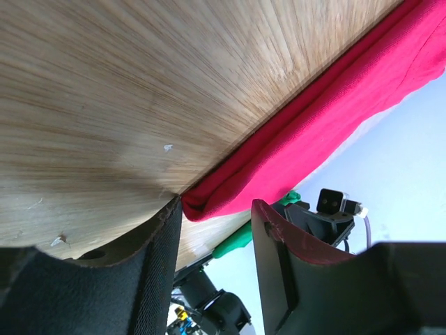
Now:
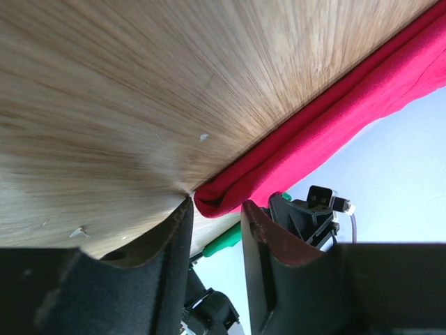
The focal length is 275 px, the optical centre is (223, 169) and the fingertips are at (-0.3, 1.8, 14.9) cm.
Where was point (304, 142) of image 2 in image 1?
[289, 139]
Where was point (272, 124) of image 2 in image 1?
[247, 129]
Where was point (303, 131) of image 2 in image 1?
[284, 130]
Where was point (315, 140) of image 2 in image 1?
[300, 136]
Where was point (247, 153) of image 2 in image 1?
[229, 158]
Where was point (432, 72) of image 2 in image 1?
[419, 65]
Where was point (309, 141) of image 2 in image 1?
[294, 137]
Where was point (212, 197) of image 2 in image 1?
[196, 202]
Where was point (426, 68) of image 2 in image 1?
[412, 62]
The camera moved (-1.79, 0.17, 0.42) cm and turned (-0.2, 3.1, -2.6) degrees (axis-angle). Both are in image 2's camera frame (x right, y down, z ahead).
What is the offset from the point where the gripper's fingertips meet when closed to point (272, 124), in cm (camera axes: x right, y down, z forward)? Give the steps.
Match in image 1: (247, 129)
Lens distortion: small
With the camera's turn undone = (247, 129) rotated by (0.2, -3.1, 2.6) degrees = (234, 129)
Shift in x = 234 - 272 = -38 px
Pixels from centre = 234 - 223 = 11 px
Depth = (focal length * move right - pixels from centre * move ahead) / shift = (275 * (-1.79) - 11 * 0.42) / (-38) = (-492.25 - 4.62) / (-38) = -496.87 / (-38) = 13.1 cm
Right of the camera = (x - centre x) * depth / focal length = (272 - 223) * 13.1 / 275 = 2.3 cm
Down from the camera = (y - centre y) * depth / focal length = (124 - 169) * 13.1 / 275 = -2.1 cm
Offset = (right, down, depth) - fingertips = (2.3, -2.1, 13.1) - (-0.3, 1.8, 14.9) = (2.6, -3.9, -1.8) cm
If I closed now, would that point be between the fingertips? no
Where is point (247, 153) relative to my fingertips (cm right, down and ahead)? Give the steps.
Match in image 1: (229, 158)
Lens distortion: small
With the camera's turn undone = (229, 158) rotated by (0.2, -3.1, 2.6) degrees = (215, 157)
Shift in x = 215 - 247 = -32 px
Pixels from centre = 215 - 223 = -8 px
Depth = (focal length * move right - pixels from centre * move ahead) / shift = (275 * (-1.79) - (-8) * 0.42) / (-32) = (-492.25 - (-3.36)) / (-32) = -488.89 / (-32) = 15.3 cm
Right of the camera = (x - centre x) * depth / focal length = (247 - 223) * 15.3 / 275 = 1.3 cm
Down from the camera = (y - centre y) * depth / focal length = (153 - 169) * 15.3 / 275 = -0.9 cm
Offset = (right, down, depth) - fingertips = (1.3, -0.9, 15.3) - (-0.3, 1.8, 14.9) = (1.6, -2.7, 0.4) cm
If I closed now, would that point be between the fingertips? no
